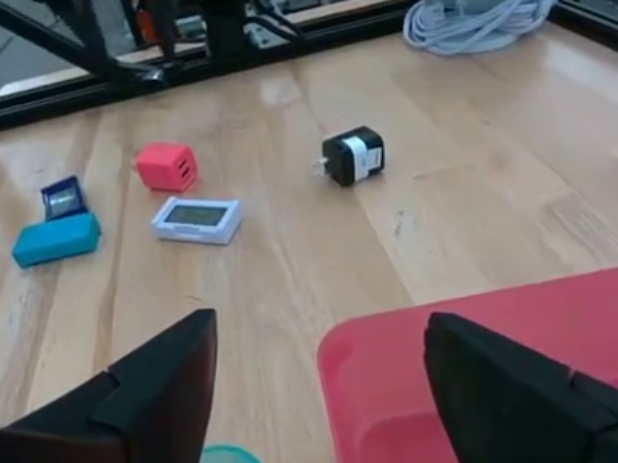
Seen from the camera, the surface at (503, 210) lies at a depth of 34.9 cm.
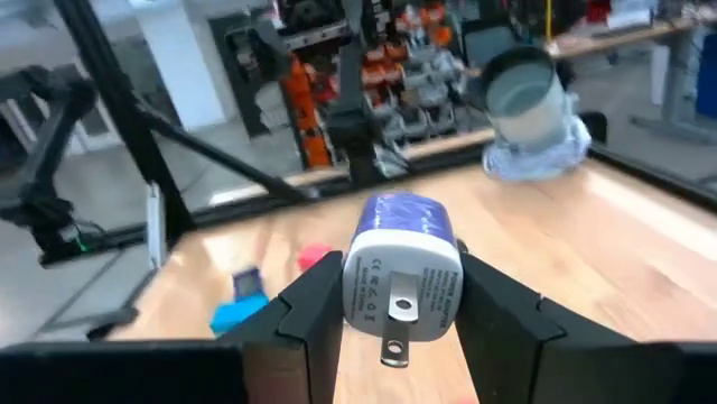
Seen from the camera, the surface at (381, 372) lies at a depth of 31.2 cm.
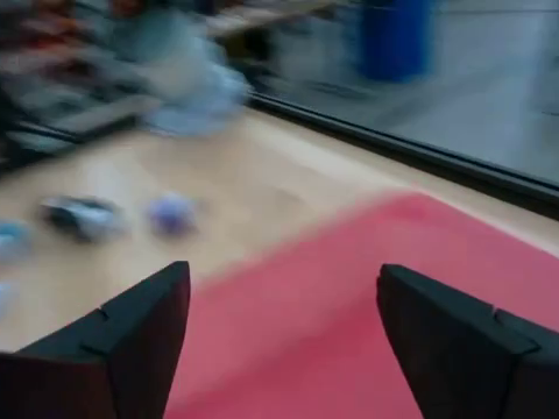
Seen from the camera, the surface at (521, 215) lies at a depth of 30.8 cm.
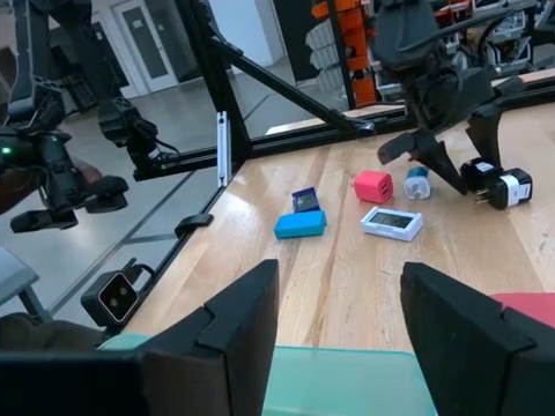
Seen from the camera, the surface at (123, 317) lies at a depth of 42.2 cm.
